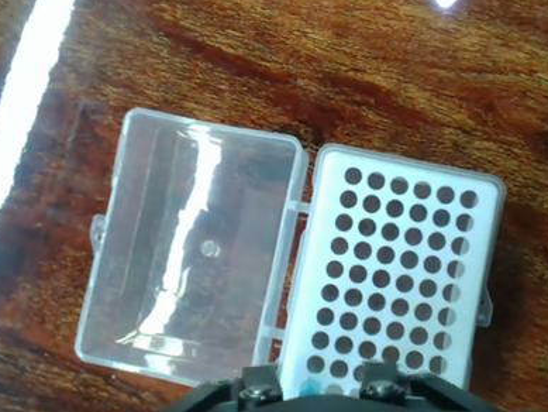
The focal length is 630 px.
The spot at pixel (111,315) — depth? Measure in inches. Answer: The camera is 13.5 in from the spot at pixel (111,315).
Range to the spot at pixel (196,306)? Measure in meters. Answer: I'd estimate 0.341 m.
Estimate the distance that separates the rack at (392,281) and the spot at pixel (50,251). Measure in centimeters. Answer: That's roughly 18.4 cm.
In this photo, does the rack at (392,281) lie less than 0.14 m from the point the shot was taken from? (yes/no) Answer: no
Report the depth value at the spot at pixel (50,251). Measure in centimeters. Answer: Its depth is about 34.8 cm.
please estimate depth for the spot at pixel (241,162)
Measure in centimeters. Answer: 34.1 cm, roughly.
